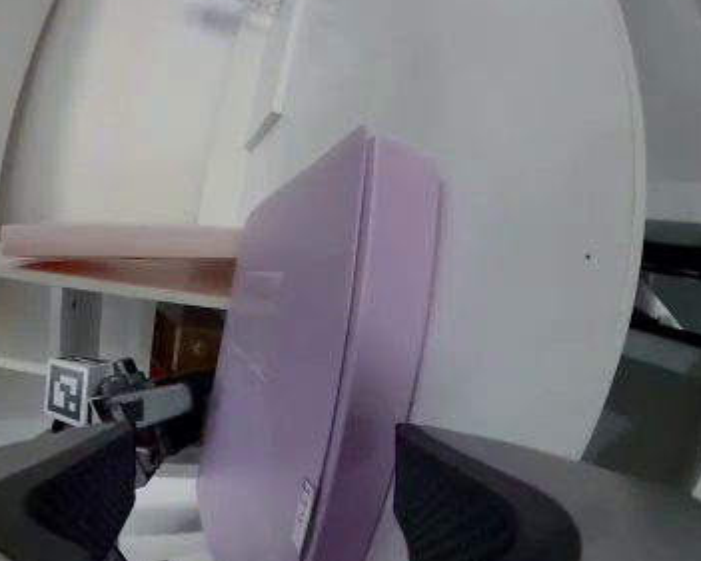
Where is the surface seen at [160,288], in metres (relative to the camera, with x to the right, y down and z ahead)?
(-0.224, 0.010, 0.312)

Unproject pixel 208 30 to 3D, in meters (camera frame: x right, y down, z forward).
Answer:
(-0.270, -0.553, 0.495)

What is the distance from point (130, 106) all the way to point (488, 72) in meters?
0.641

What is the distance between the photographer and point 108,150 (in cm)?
44.1

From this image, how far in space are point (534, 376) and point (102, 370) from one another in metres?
0.345

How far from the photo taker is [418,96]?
0.525ft

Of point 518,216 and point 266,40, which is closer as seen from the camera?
point 518,216

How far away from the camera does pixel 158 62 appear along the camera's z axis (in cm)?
45.7

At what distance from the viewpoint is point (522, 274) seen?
0.109 metres

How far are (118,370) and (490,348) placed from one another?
34.0cm

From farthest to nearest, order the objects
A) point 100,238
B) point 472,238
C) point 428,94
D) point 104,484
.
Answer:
point 100,238, point 428,94, point 472,238, point 104,484

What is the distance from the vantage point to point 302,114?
315 mm

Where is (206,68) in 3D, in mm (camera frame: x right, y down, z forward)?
(-276, -457, 511)

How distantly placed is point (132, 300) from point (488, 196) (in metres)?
0.644

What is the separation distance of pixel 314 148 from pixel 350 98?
63 millimetres

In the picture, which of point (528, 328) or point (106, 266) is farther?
point (106, 266)

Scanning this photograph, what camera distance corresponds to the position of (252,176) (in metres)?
0.492

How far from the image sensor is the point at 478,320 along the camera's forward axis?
0.123 metres

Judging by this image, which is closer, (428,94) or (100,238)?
(428,94)

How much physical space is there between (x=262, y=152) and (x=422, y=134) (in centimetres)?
37.3

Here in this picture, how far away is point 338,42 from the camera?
9.92 inches

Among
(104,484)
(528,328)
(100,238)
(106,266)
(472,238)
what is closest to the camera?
(104,484)

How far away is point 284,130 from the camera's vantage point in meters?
0.364
